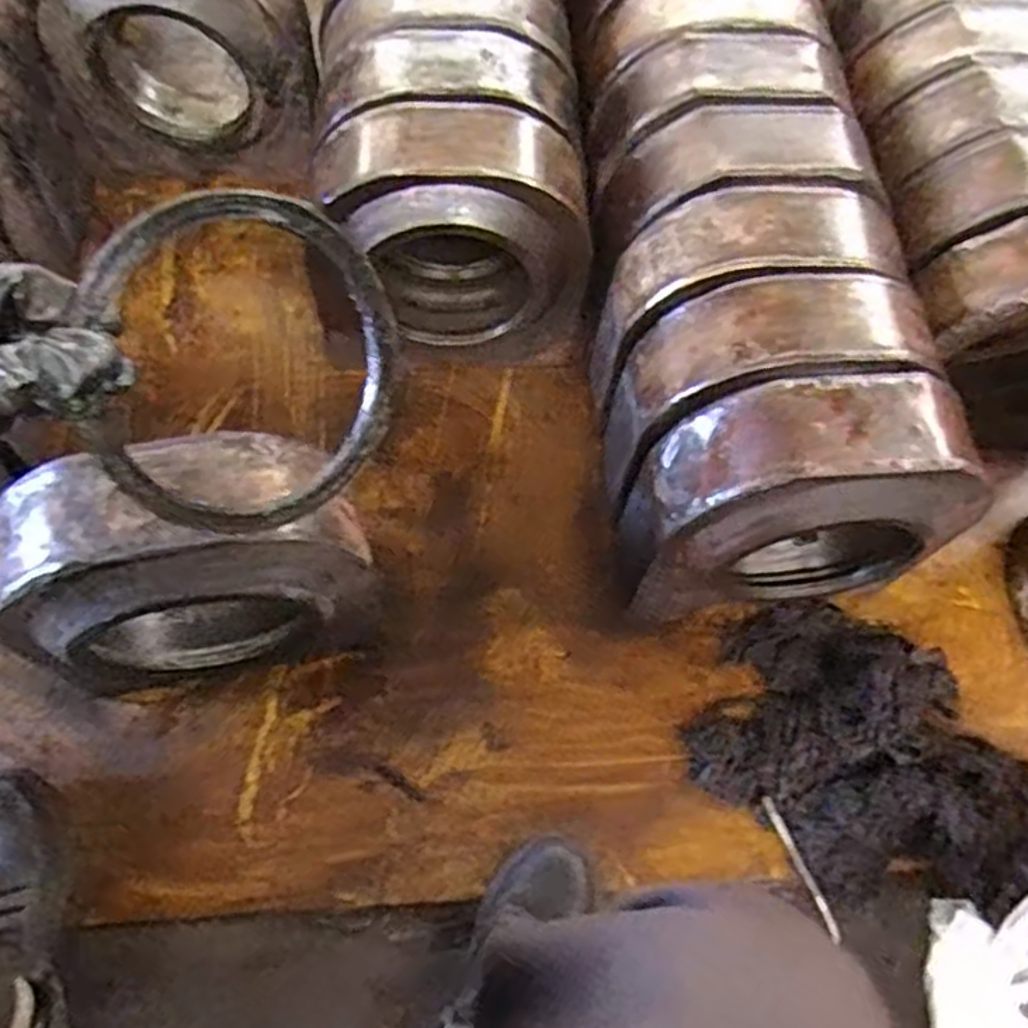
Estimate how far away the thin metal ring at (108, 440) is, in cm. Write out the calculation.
Edge pixels: (233, 189), (233, 534)
Physical span ≈ 20.7 cm
Span in the image = 534 - 189 = 345 px
Focal length ≈ 850 px
Distance = focal length · physical span / span in the image = 850 · 20.7 / 345 = 51.0 cm
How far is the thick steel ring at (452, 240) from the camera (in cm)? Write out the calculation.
Edge pixels: (313, 194), (586, 194)
Physical span ≈ 29.0 cm
Span in the image = 586 - 313 = 273 px
Distance = focal length · physical span / span in the image = 850 · 29.0 / 273 = 90.3 cm
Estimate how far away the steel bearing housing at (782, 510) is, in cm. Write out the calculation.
Edge pixels: (618, 520), (982, 463)
Physical span ≈ 35.0 cm
Span in the image = √((982 - 618)² + (520 - 463)²) = 368 px
Distance = focal length · physical span / span in the image = 850 · 35.0 / 368 = 80.8 cm
